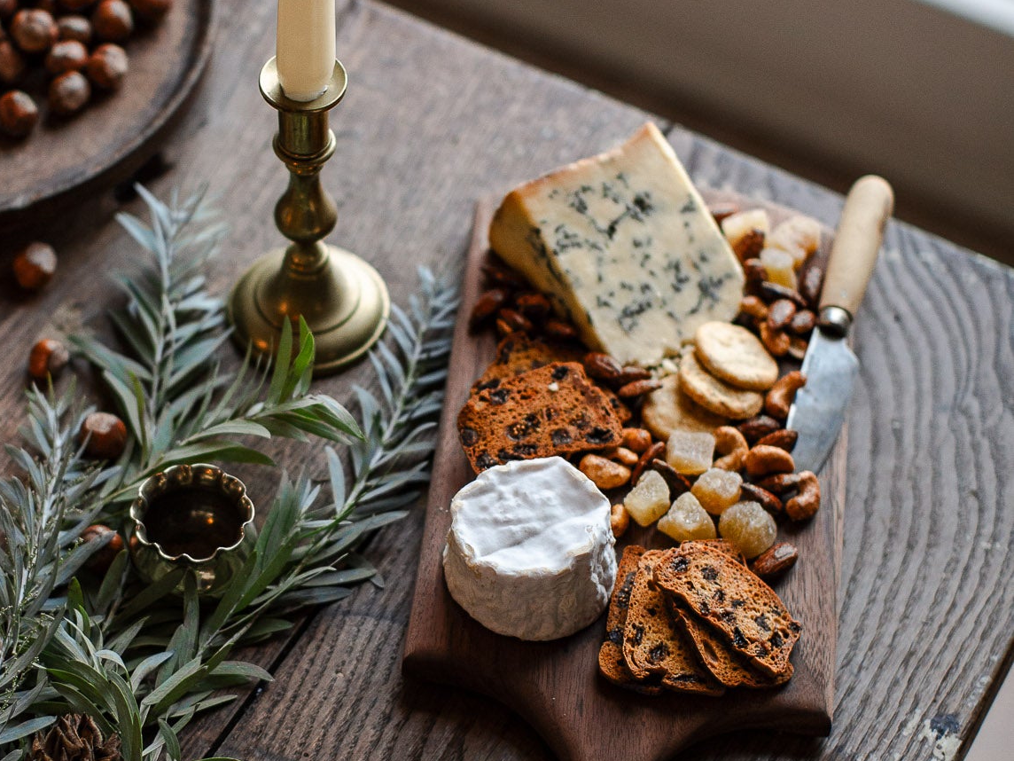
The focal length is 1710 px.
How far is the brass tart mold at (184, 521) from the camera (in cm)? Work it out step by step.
Opposite edges: (201, 463), (201, 595)
Actual size ≈ 8.5 cm
Size in the image = 595 − 463 = 132 px
Depth = focal length × actual size / size in the image = 1710 × 8.5 / 132 = 110.1 cm
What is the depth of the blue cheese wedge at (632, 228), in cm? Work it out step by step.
Opposite edges: (553, 171), (660, 360)
Actual size ≈ 15.3 cm
Size in the image = √((660 − 553)² + (360 − 171)²) = 217 px
Depth = focal length × actual size / size in the image = 1710 × 15.3 / 217 = 120.6 cm
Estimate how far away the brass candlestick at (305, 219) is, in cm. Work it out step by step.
Opposite edges: (270, 60), (329, 371)
Actual size ≈ 22.4 cm
Size in the image = √((329 − 270)² + (371 − 60)²) = 317 px
Depth = focal length × actual size / size in the image = 1710 × 22.4 / 317 = 120.8 cm
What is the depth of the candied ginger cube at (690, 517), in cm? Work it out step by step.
Opposite edges: (678, 496), (712, 539)
Actual size ≈ 3.5 cm
Size in the image = √((712 − 678)² + (539 − 496)²) = 55 px
Depth = focal length × actual size / size in the image = 1710 × 3.5 / 55 = 108.8 cm
